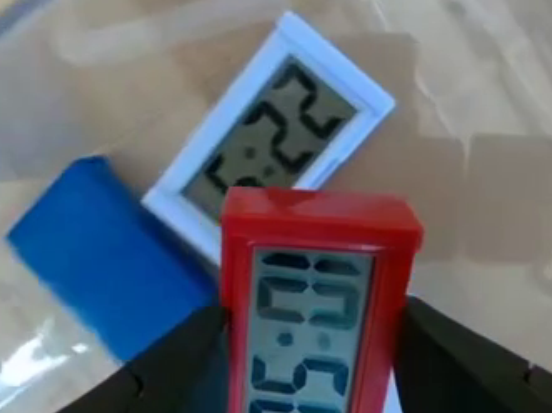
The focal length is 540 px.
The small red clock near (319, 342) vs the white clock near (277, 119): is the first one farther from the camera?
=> No
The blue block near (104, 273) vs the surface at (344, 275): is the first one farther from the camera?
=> Yes
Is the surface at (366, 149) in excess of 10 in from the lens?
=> No
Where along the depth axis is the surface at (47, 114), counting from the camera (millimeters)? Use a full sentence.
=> The depth of the surface at (47, 114) is 166 mm.
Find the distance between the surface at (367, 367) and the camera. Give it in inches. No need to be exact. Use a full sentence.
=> The camera is separated from the surface at (367, 367) by 4 in.
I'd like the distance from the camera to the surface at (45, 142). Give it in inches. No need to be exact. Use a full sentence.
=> From the lens, the surface at (45, 142) is about 7 in away.
